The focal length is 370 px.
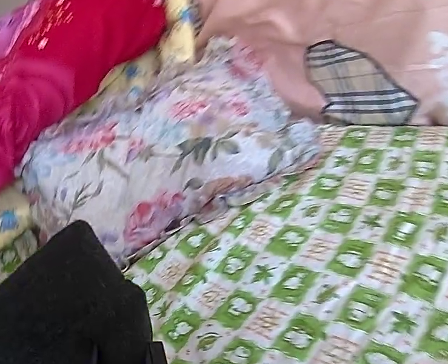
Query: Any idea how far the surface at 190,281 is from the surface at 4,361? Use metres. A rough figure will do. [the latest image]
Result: ~0.32 m
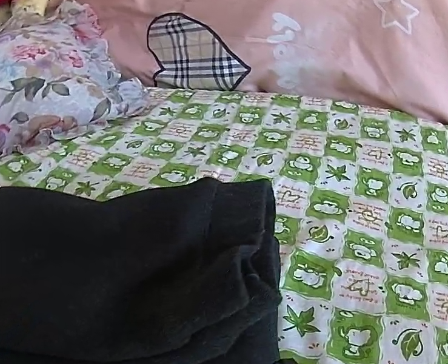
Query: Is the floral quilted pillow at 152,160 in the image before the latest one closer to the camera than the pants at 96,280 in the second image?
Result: Nope
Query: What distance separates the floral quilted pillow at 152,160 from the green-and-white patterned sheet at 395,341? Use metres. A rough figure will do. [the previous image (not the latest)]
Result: ~0.38 m
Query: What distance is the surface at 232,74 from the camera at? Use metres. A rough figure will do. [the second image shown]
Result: ~0.53 m
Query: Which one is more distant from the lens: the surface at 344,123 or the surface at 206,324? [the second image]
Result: The surface at 344,123
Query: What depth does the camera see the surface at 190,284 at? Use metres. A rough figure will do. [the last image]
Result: ~0.16 m
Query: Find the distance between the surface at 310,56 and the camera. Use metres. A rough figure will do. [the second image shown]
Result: ~0.48 m
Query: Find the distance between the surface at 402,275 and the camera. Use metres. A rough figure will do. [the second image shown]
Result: ~0.27 m
